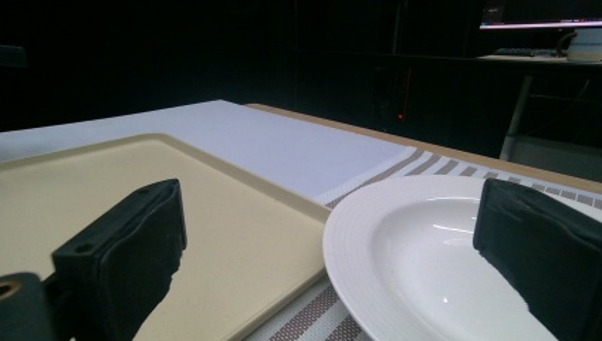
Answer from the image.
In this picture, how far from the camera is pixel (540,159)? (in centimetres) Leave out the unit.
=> 130.6
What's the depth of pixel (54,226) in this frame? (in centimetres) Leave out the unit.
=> 25.3
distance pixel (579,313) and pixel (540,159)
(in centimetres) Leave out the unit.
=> 157.8
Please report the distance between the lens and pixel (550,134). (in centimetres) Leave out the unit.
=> 135.7
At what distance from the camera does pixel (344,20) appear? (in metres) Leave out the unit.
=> 1.544
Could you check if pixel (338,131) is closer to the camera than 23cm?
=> no
